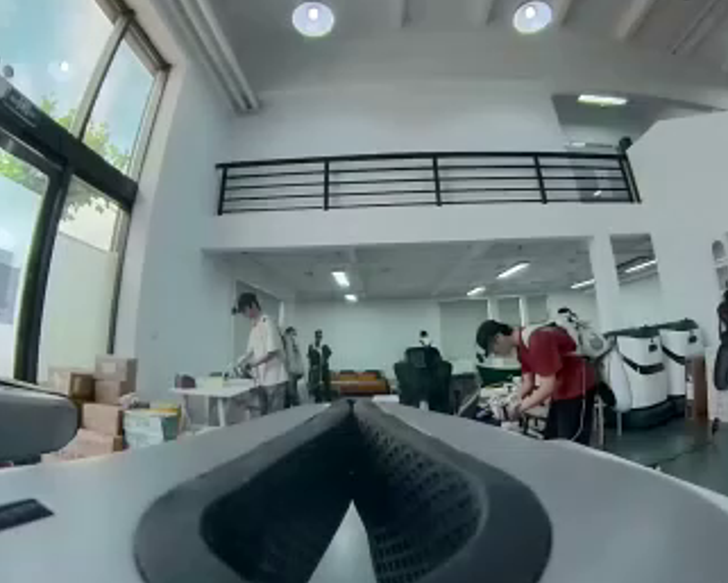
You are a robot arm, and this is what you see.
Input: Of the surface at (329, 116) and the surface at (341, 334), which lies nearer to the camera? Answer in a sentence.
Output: The surface at (329, 116) sits closer.
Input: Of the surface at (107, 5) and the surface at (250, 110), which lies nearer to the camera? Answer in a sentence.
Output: The surface at (107, 5) sits closer.
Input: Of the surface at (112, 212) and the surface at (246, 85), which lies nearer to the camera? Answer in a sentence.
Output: The surface at (112, 212) sits closer.
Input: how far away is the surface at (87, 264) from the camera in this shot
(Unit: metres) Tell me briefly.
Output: Somewhere near 2.58 m.
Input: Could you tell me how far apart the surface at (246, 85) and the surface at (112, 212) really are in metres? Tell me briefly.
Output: Roughly 2.47 m in a straight line.
